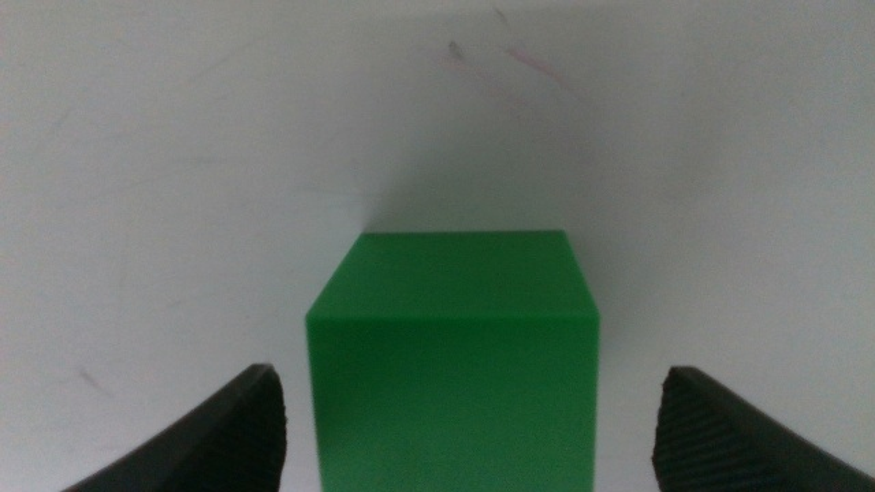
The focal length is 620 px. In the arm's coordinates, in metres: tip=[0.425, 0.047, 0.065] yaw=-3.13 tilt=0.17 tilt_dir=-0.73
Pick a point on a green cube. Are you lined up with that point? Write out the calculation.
Green cube: pixel (453, 358)
Spot straight below the gripper: (472, 409)
Gap right in the picture ≈ -0.004 m
Gap up in the picture ≈ 0.010 m
Picture right, in the arm's axes = (cos(yaw), sin(yaw)) = (cos(-3.13), sin(-3.13)) = (-1.000, -0.012)
Picture up, in the arm's axes = (-sin(yaw), cos(yaw)) = (0.012, -1.000)
Move = gap right · picture right + gap up · picture up = -0.004 · (-1.000, -0.012) + 0.010 · (0.012, -1.000) = (0.004, -0.010) m
Target = tip + move = (0.425, 0.047) + (0.004, -0.010) = (0.429, 0.037) m
Distance to move = √(0.004² + (-0.010)²) = 0.011 m
Lined up (within 0.02 m)? 0.011 < 0.02, so yes
